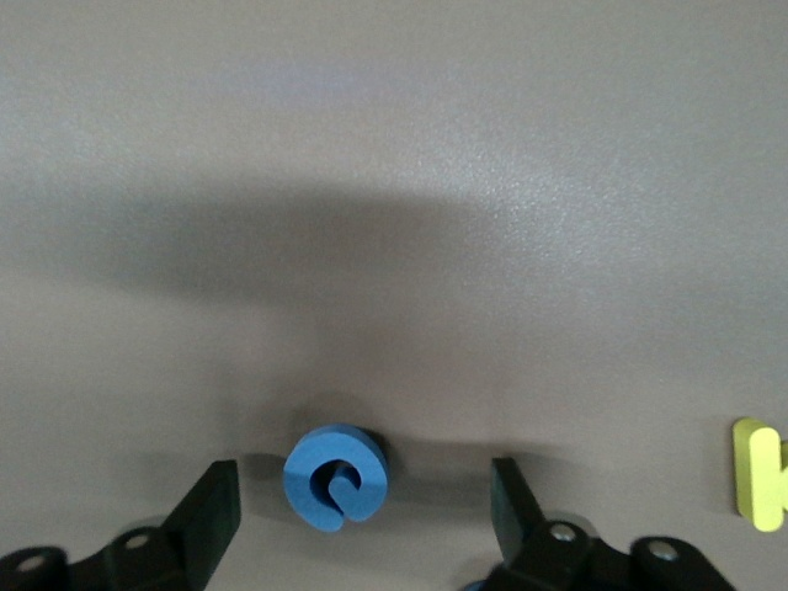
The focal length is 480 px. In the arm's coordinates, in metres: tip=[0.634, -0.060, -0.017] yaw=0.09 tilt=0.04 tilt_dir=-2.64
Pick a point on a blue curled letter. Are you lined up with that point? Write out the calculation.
Blue curled letter: at (335, 475)
Going straight down, the gripper lands at: (365, 470)
Error right in the image ≈ -0.007 m
Error up in the image ≈ 0.008 m
Image right, in the arm's axes = (cos(yaw), sin(yaw)) = (cos(0.09), sin(0.09)) = (0.996, 0.090)
Image up, in the arm's axes = (-sin(yaw), cos(yaw)) = (-0.090, 0.996)
Move = error right · image right + error up · image up = -0.007 · (0.996, 0.090) + 0.008 · (-0.090, 0.996) = (-0.008, 0.007) m
Target = tip + move = (0.634, -0.060) + (-0.008, 0.007) = (0.626, -0.053) m
Length of the move = √((-0.008)² + 0.007²) = 0.011 m
Lined up (within 0.02 m)? 0.011 < 0.02, so yes
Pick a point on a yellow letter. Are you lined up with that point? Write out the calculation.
Yellow letter: at (760, 473)
Going straight down, the gripper lands at: (365, 470)
Error right in the image ≈ 0.120 m
Error up in the image ≈ 0.009 m
Image right, in the arm's axes = (cos(yaw), sin(yaw)) = (cos(0.09), sin(0.09)) = (0.996, 0.090)
Image up, in the arm's axes = (-sin(yaw), cos(yaw)) = (-0.090, 0.996)
Move = error right · image right + error up · image up = 0.120 · (0.996, 0.090) + 0.009 · (-0.090, 0.996) = (0.119, 0.020) m
Target = tip + move = (0.634, -0.060) + (0.119, 0.020) = (0.753, -0.040) m
Length of the move = √(0.119² + 0.020²) = 0.121 m
Lined up (within 0.02 m)? 0.121 ≥ 0.02, so no
